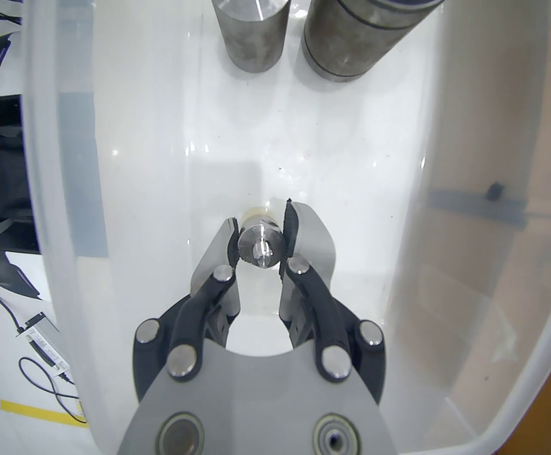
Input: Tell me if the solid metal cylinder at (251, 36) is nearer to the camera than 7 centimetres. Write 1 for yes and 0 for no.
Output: 0
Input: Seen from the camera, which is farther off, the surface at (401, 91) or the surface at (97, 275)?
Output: the surface at (97, 275)
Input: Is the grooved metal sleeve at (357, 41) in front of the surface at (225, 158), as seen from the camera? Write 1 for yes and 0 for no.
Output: 1
